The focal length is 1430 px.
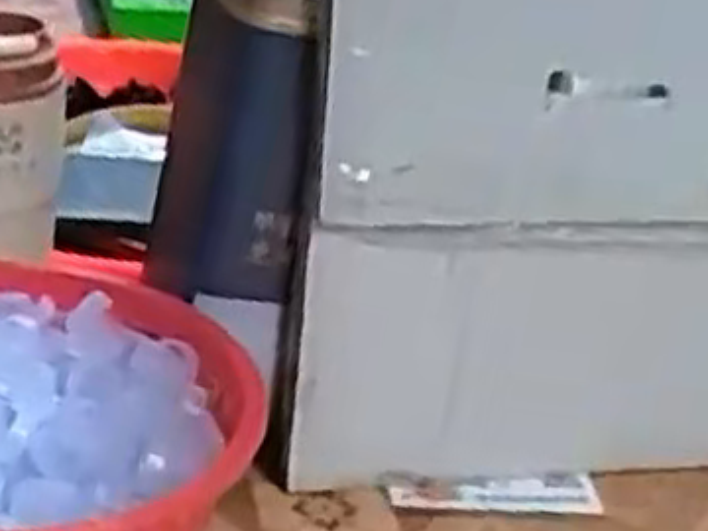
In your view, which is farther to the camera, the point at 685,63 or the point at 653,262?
the point at 685,63

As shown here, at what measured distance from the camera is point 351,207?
1.788ft

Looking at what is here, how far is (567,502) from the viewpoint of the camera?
60.9cm

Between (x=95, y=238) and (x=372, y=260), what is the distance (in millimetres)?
189

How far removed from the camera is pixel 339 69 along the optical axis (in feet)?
1.70

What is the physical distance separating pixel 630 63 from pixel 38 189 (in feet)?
0.89

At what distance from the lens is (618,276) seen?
23.33 inches

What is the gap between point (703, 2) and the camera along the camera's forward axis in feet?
2.03

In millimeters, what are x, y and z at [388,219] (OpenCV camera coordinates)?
(13, -18, 552)

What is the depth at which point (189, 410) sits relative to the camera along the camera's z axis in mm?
535

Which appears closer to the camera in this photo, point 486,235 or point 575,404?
point 486,235

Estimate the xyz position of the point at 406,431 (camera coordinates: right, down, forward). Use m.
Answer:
(0.023, 0.074, 0.638)

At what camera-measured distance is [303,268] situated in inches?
22.00

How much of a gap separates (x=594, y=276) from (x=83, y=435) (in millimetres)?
219

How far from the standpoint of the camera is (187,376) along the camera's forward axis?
0.55m

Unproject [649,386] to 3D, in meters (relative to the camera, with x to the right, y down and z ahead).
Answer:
(0.130, 0.053, 0.638)

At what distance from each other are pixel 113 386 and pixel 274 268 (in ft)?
0.27

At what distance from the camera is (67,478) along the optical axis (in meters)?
0.49

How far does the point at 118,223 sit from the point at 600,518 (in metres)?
0.28

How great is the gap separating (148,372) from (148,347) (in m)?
0.01

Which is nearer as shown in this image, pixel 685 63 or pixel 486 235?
pixel 486 235
